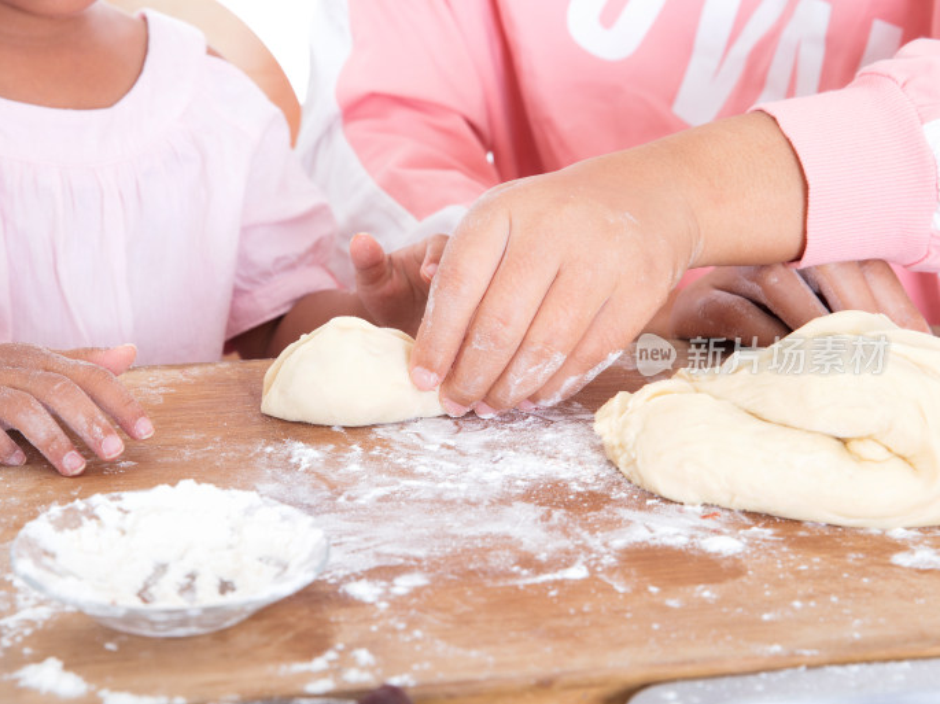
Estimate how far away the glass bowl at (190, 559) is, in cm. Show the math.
Opposite edges: (25, 583), (326, 537)
Real size ≈ 10.0 cm
Size in pixels = √((326 - 25)² + (583 - 537)²) = 304 px
Focal length ≈ 1910 px
Depth = focal length × real size / size in pixels = 1910 × 10.0 / 304 = 62.8 cm
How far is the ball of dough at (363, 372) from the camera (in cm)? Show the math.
Opposite edges: (260, 399), (439, 399)
Real size ≈ 7.4 cm
Size in pixels = 439 - 260 = 179 px
Depth = focal length × real size / size in pixels = 1910 × 7.4 / 179 = 79.0 cm
